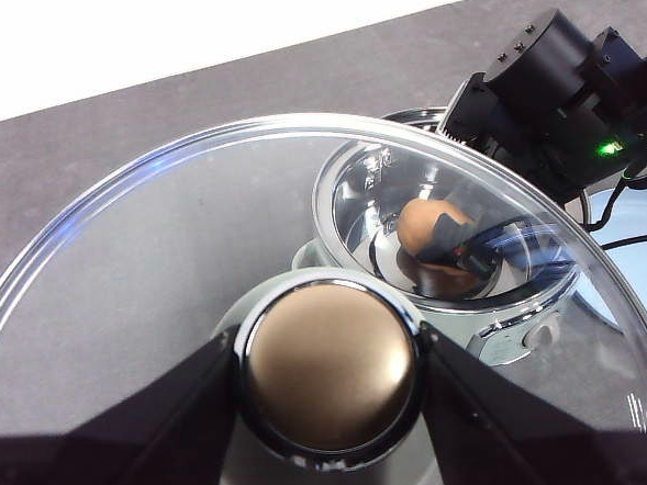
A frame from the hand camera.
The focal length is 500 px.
Query: Pixel (463, 407) — depth? Reply in plain English.
Result: It's 9.3 cm away.
Query: Pixel (3, 412) — depth? Reply in plain English.
Result: It's 48.5 cm away.
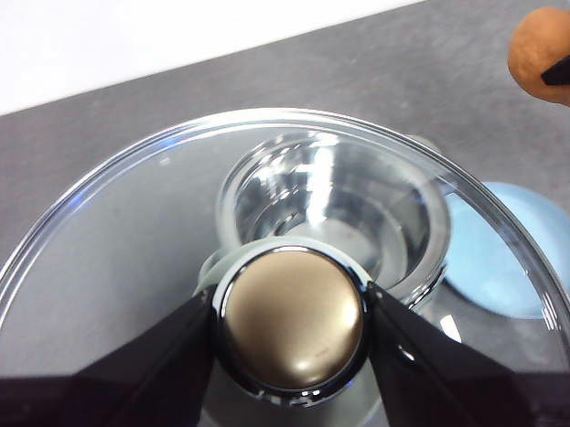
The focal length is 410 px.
Query: Pixel (514, 90) — depth? Reply in plain English.
Result: It's 73.9 cm away.
Query: Pixel (467, 148) — depth? Reply in plain English.
Result: It's 65.9 cm away.
